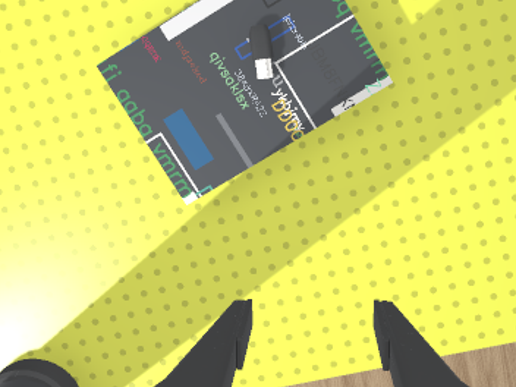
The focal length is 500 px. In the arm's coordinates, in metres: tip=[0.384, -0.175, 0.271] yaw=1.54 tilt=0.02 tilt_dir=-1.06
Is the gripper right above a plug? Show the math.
Plug: pixel (261, 50)
Where the gripper would land: (318, 138)
Offset right in the picture ≈ -0.043 m
Offset up in the picture ≈ 0.075 m
Picture right, in the arm's axes = (cos(yaw), sin(yaw)) = (cos(1.54), sin(1.54)) = (0.031, 1.000)
Picture up, in the arm's axes = (-sin(yaw), cos(yaw)) = (-1.000, 0.031)
Move = offset right × picture right + offset up × picture up = -0.043 × (0.031, 1.000) + 0.075 × (-1.000, 0.031) = (-0.076, -0.041) m
New position = tip + move = (0.384, -0.175) + (-0.076, -0.041) = (0.308, -0.216) m
Distance to move = √((-0.076)² + (-0.041)²) = 0.086 m
Lined up (within 0.02 m)? 0.086 ≥ 0.02, so no
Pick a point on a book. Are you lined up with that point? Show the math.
Book: pixel (219, 84)
Where the gripper would land: (318, 138)
Offset right in the picture ≈ -0.079 m
Offset up in the picture ≈ 0.049 m
Picture right, in the arm's axes = (cos(yaw), sin(yaw)) = (cos(1.54), sin(1.54)) = (0.031, 1.000)
Picture up, in the arm's axes = (-sin(yaw), cos(yaw)) = (-1.000, 0.031)
Move = offset right × picture right + offset up × picture up = -0.079 × (0.031, 1.000) + 0.049 × (-1.000, 0.031) = (-0.051, -0.077) m
New position = tip + move = (0.384, -0.175) + (-0.051, -0.077) = (0.333, -0.252) m
Distance to move = √((-0.051)² + (-0.077)²) = 0.092 m
Lined up (within 0.02 m)? 0.092 ≥ 0.02, so no
